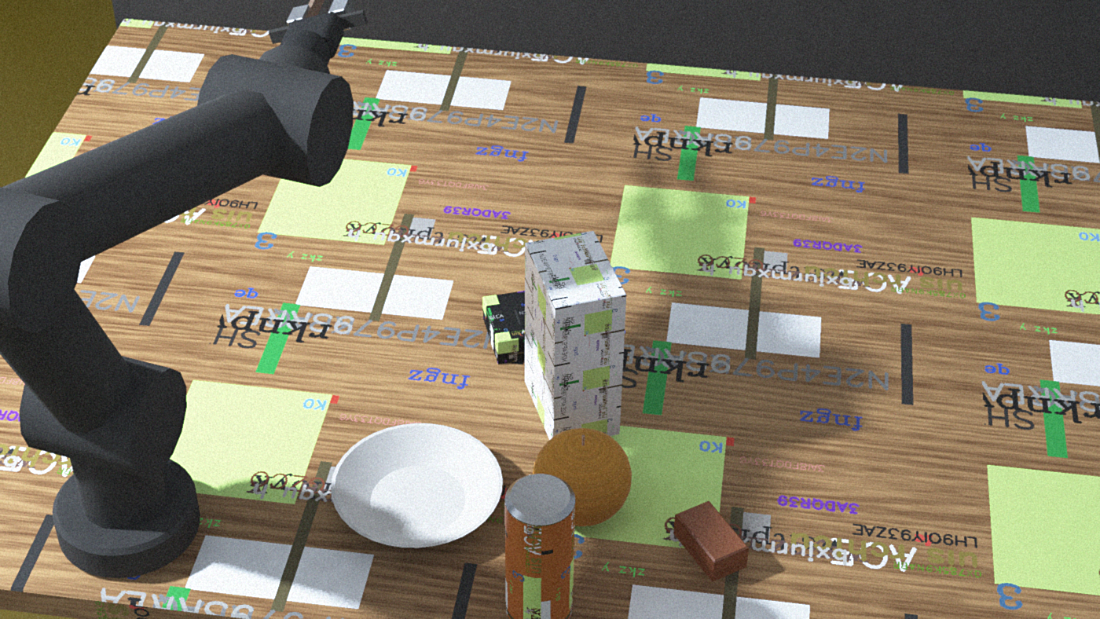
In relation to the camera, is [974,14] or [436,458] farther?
[974,14]

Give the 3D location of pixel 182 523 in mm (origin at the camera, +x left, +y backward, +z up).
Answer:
(299, -1431, -174)

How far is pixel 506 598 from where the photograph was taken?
138.7 cm

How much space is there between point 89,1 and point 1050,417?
2253mm

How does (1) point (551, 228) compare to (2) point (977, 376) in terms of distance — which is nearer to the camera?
(2) point (977, 376)

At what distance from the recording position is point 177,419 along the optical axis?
1398 millimetres

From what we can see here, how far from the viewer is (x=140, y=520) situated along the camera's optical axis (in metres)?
1.422

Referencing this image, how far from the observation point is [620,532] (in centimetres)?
147.0

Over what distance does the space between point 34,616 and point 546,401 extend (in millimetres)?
950

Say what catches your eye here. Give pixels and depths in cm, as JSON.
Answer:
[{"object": "box", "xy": [573, 334], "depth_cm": 146.4}, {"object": "block", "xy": [710, 540], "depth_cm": 143.0}]

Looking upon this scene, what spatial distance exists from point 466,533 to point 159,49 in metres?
0.856

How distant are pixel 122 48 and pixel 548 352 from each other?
2.634 ft

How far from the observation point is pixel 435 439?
1527 mm

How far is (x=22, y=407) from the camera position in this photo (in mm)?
1350

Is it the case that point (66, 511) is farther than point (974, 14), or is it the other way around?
point (974, 14)

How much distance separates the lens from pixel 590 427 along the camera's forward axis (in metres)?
1.542

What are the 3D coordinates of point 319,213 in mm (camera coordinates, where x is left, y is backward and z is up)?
(236, -1798, 98)

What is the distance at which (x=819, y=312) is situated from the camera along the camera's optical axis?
5.538 ft
